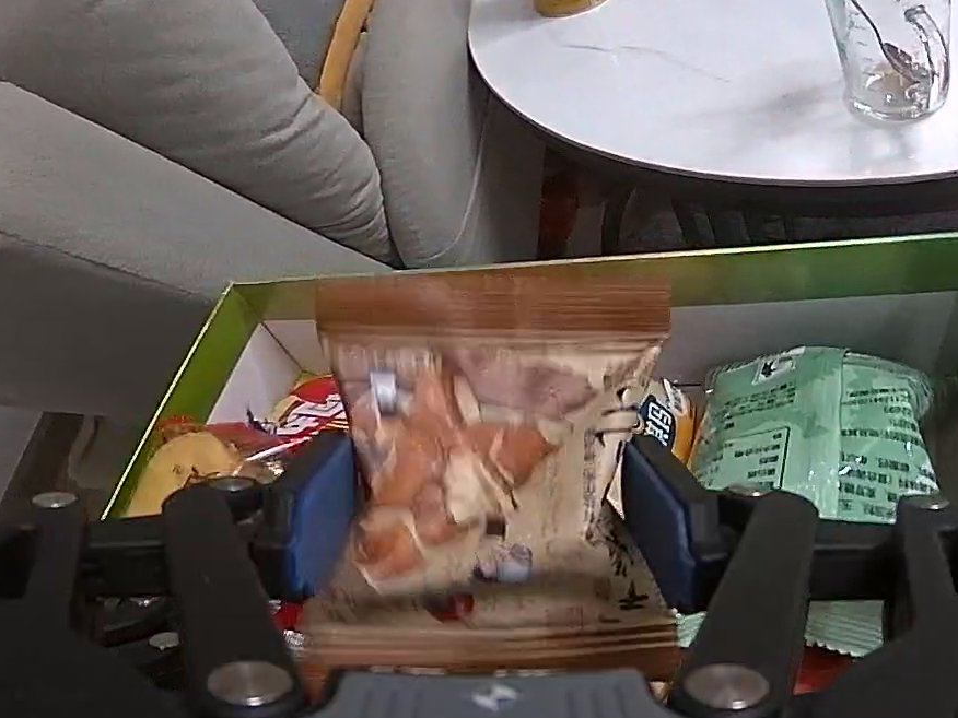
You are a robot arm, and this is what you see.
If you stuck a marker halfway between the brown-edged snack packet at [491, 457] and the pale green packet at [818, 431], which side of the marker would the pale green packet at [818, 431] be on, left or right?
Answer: right
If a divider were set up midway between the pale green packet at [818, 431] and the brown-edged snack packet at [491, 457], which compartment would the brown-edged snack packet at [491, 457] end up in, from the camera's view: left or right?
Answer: left
